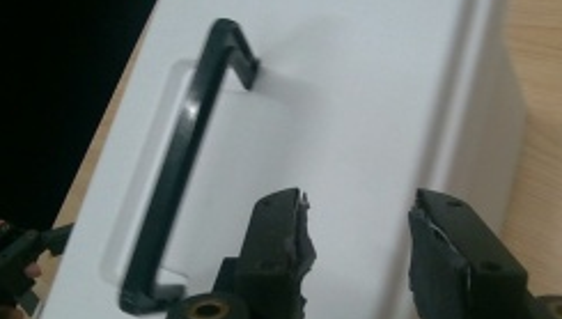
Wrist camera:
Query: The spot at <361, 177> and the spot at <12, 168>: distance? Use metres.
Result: 0.556
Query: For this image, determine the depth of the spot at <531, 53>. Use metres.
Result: 0.293
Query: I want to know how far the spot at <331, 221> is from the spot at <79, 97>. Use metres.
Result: 0.549
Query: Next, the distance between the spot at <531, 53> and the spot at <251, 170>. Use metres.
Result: 0.199
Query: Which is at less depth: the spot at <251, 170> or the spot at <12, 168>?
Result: spot at <251, 170>
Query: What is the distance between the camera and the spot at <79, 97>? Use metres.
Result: 0.639
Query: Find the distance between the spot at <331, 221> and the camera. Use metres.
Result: 0.168
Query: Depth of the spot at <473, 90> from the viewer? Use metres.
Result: 0.169
